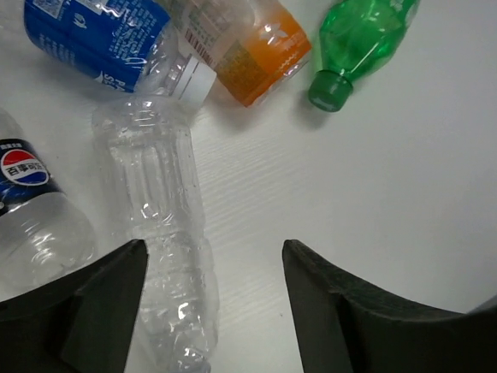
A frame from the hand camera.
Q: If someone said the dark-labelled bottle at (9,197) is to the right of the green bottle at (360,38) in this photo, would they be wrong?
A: yes
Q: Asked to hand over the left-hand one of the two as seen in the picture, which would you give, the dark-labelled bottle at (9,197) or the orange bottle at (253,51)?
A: the dark-labelled bottle
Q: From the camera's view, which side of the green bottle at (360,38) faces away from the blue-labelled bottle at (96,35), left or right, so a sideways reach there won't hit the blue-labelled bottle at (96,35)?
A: right
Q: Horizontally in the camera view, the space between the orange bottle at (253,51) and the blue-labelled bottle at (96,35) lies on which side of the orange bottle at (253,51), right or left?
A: left
